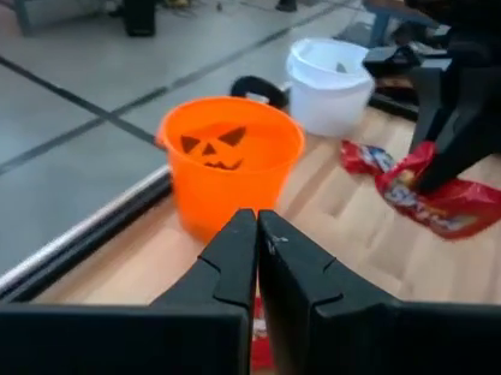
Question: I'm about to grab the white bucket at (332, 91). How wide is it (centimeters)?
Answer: ~12.1cm

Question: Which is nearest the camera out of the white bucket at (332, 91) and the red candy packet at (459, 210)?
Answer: the red candy packet

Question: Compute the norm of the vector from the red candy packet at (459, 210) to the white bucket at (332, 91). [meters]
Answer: ~0.358m

